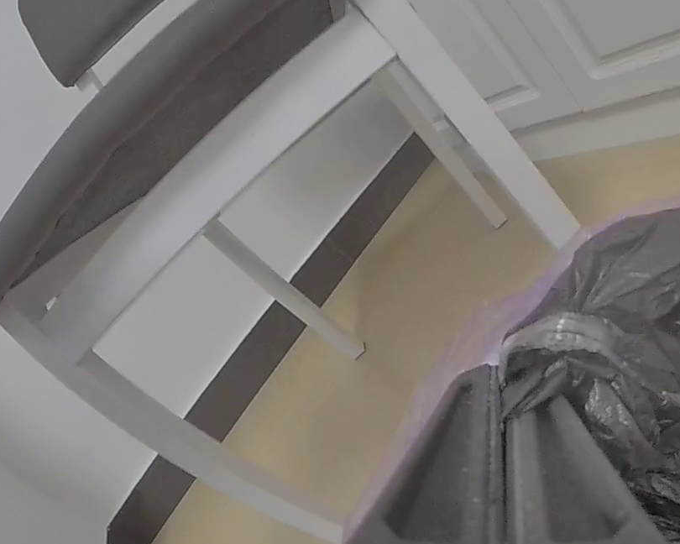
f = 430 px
Relative to the camera, is point (423, 196) nearer than point (137, 400)?
Answer: Nope
Relative to the camera, is point (342, 231) nearer than point (644, 81)?
Answer: Nope
Relative to the camera, is point (672, 70) nearer than point (485, 148)?
Answer: Nope
Can you estimate how far point (672, 70) is from point (137, 400), in centimetres? A rough figure will do. Tell me briefly.
Answer: Between point (137, 400) and point (672, 70), the distance is 64 cm.
Quick one: depth of point (240, 399), in centimetres? A rough figure will do. Tell me briefly.
Answer: Point (240, 399) sits 98 cm from the camera.
